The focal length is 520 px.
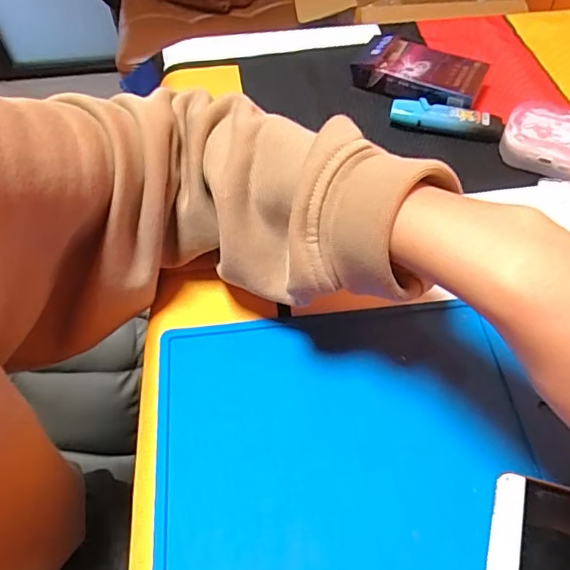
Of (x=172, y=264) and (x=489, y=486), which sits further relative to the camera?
(x=172, y=264)

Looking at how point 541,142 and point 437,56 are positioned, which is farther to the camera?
point 437,56

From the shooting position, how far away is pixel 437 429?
269 millimetres

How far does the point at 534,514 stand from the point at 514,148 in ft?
0.817

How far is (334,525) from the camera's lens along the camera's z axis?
248 millimetres

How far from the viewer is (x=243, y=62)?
1.568 ft

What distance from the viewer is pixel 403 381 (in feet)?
0.934

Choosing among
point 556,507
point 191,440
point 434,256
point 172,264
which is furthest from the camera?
point 172,264

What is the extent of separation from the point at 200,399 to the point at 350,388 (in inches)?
3.24

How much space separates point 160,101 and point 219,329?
0.432ft

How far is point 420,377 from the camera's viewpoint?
28.6cm

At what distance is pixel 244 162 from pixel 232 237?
3.9cm

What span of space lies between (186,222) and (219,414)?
107mm

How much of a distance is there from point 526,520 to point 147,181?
0.244 metres

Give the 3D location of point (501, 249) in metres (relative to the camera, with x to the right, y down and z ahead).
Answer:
(0.079, -0.013, 0.188)

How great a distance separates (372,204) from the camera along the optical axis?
214 mm

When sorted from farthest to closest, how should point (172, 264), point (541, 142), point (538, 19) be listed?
point (538, 19), point (541, 142), point (172, 264)

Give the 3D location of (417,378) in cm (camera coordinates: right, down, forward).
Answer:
(7.2, 5.1, 28.5)

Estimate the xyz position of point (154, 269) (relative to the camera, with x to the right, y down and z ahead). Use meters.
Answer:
(-0.073, -0.009, 0.292)

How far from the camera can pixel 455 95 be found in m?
0.403

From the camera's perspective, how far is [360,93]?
439 mm

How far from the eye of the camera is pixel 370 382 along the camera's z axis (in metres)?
0.287

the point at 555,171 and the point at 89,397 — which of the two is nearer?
the point at 555,171
